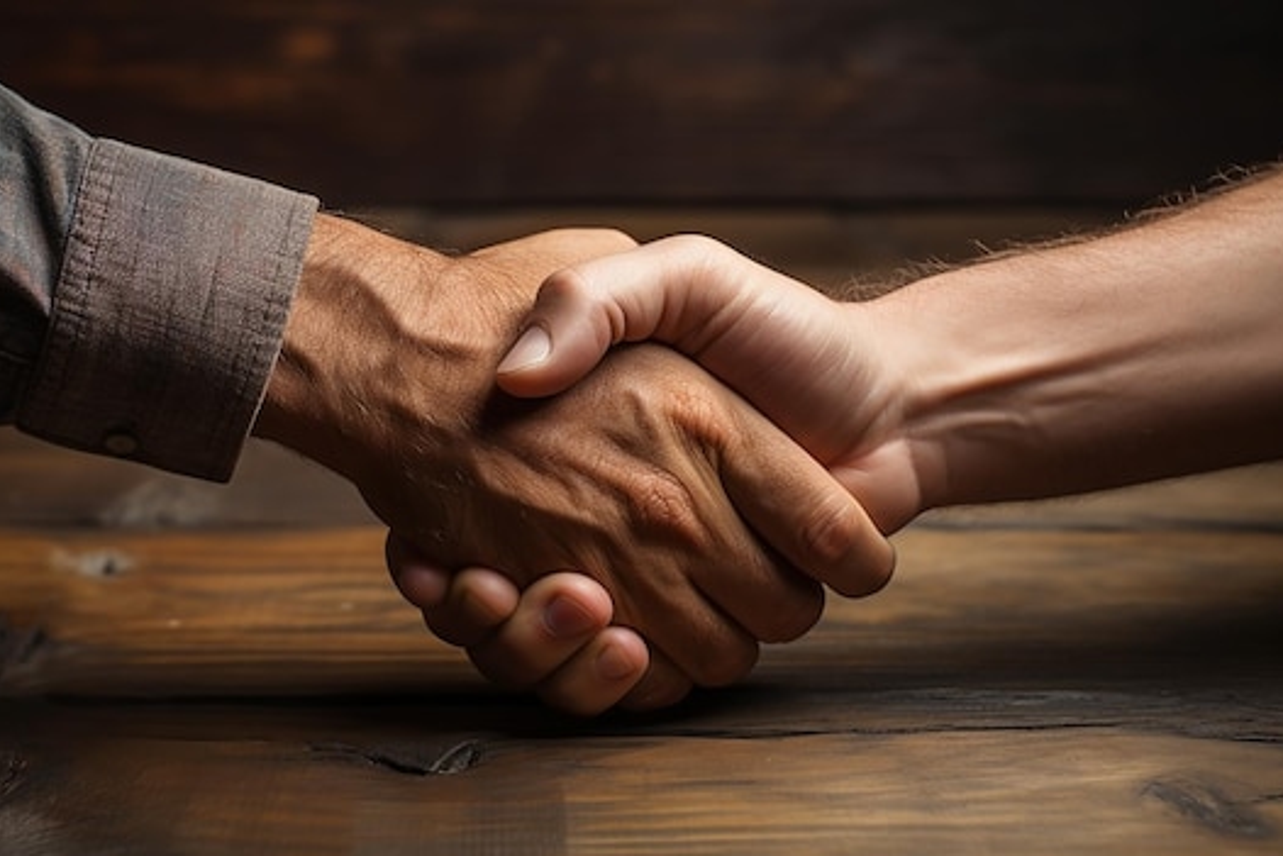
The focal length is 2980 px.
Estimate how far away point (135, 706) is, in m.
0.853
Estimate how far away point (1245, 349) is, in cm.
85.1
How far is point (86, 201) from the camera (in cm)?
80.1
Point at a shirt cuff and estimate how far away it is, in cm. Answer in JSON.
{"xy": [167, 310], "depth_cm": 80.3}
